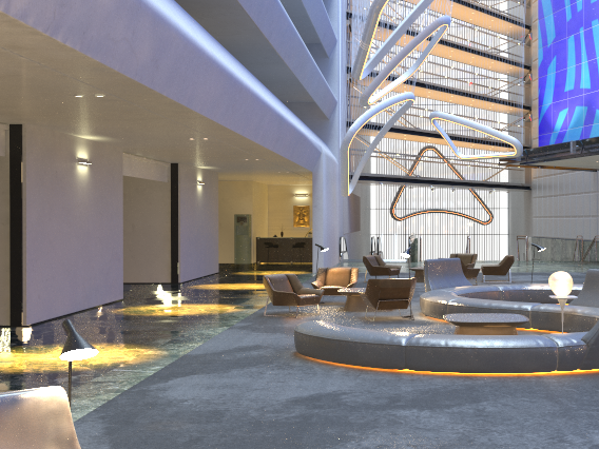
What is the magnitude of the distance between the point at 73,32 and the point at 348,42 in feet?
119

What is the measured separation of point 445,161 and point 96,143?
33625mm

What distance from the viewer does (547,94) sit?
39.6m

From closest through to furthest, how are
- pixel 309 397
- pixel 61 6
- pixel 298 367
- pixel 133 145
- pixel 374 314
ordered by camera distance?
pixel 61 6
pixel 309 397
pixel 298 367
pixel 374 314
pixel 133 145

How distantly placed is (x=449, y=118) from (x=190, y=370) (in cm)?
2901

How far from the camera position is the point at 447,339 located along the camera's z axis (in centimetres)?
1069

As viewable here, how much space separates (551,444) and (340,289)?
1170 cm

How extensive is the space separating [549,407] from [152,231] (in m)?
19.7

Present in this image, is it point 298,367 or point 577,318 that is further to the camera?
point 577,318

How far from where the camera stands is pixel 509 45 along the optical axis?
5696 cm

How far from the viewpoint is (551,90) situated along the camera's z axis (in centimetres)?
3933

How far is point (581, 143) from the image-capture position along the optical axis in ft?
110

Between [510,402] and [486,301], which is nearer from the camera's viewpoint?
[510,402]

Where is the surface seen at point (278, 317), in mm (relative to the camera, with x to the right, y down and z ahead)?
(-366, 1710, 17240)

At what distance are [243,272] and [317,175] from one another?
425 centimetres

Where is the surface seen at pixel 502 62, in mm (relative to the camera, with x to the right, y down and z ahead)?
(12421, -9922, 56363)

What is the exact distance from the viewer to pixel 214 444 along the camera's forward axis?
7.55 m

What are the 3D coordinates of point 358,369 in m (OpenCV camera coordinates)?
(0.70, 1.73, 11.16)

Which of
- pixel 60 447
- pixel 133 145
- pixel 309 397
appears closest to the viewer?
pixel 60 447

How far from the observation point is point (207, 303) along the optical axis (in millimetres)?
20631

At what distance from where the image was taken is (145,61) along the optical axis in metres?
11.3

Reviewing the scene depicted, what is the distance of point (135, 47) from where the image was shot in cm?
1082

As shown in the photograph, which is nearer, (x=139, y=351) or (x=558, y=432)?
(x=558, y=432)
